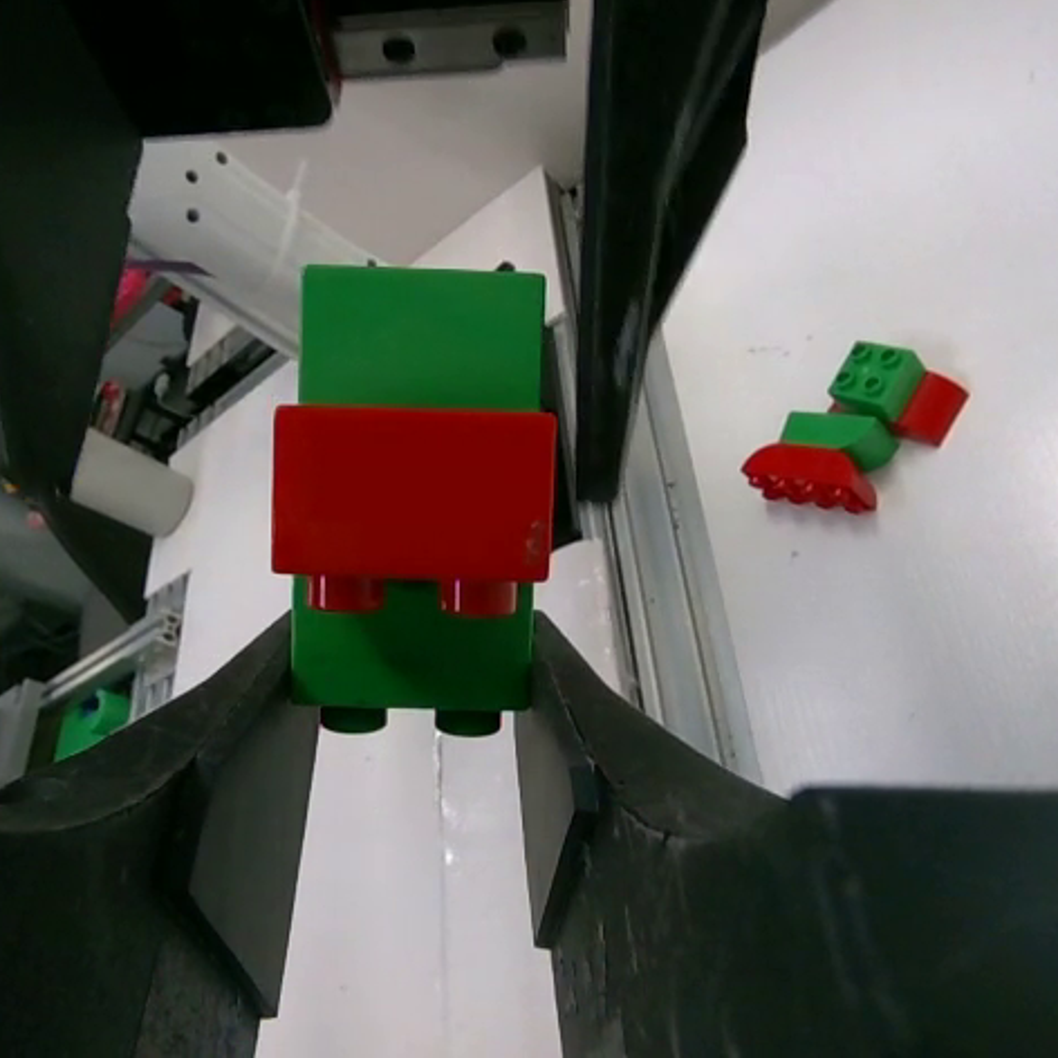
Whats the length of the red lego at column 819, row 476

0.06 m.

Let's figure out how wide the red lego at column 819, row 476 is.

0.03 m.

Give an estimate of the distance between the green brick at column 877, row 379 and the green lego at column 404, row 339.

0.39 m.

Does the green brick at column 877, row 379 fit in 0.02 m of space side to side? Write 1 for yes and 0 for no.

0

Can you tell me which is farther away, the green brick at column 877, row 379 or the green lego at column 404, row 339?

The green brick.

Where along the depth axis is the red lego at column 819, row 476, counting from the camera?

0.44 m.

